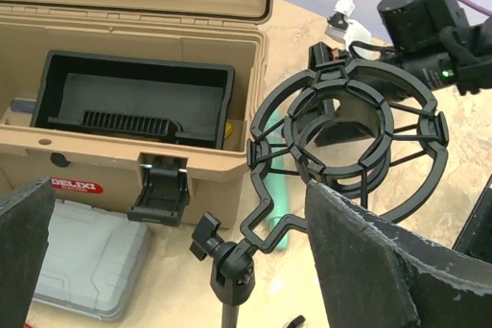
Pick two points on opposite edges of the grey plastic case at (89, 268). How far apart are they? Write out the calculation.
Real span ≈ 11.9 cm
Edge pixels: (79, 313), (104, 211)
Span in the image = √((104 − 79)² + (313 − 211)²) = 105 px
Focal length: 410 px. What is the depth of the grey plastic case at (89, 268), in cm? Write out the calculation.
Distance from the camera = focal length × real span ÷ span in the image = 410 × 11.9 ÷ 105 = 46.5 cm
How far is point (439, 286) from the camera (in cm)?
6.7
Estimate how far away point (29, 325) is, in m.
0.458
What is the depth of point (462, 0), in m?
0.715
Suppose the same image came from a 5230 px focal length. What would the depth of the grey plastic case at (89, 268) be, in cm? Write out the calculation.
Distance from the camera = focal length × real span ÷ span in the image = 5230 × 11.9 ÷ 105 = 592.7 cm
